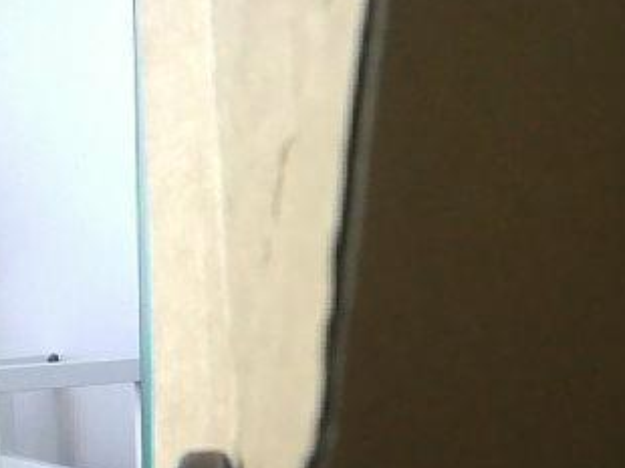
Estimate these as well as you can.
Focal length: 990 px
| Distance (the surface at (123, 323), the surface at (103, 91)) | 0.67 metres |
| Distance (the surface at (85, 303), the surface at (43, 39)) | 0.89 metres |
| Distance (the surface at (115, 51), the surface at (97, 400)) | 0.96 metres |
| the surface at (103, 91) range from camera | 2.80 metres |
